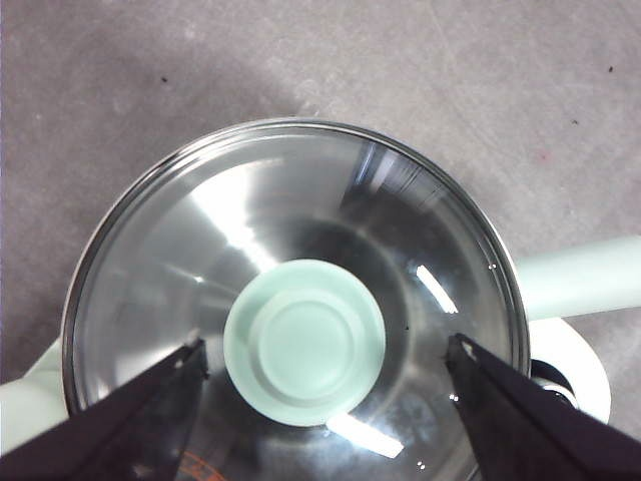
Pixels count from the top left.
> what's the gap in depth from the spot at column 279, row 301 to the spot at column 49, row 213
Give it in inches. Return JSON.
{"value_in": 7}
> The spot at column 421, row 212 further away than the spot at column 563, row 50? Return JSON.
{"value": false}
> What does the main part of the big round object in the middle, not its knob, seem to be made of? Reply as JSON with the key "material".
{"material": "glass"}
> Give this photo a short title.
Glass lid with pale green knob
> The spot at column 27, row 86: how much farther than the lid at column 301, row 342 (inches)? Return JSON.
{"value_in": 8}
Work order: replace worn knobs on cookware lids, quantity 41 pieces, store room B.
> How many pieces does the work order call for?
The work order calls for 41 pieces.
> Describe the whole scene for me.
A round, shiny glass lid with a pale green knob is seen from above, with pale green handle-like parts sticking out at either side. It sits over a mottled grey surface. Two dark, blurry gripper fingers reach in from the bottom of the view.
